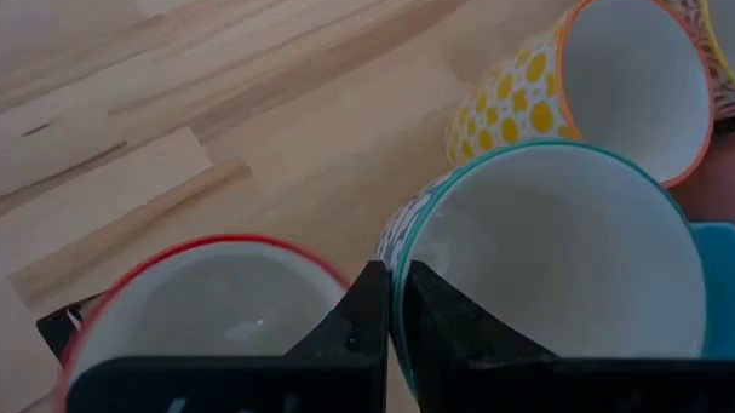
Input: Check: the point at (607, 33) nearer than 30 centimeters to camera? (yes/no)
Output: Yes
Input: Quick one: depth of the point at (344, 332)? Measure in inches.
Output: 2.6 inches
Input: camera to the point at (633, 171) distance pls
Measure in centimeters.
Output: 11.2 centimeters
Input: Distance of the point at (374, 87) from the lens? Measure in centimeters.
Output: 40.1 centimeters
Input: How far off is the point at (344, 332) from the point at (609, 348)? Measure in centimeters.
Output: 10.6 centimeters
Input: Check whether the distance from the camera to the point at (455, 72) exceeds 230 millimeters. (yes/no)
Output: Yes
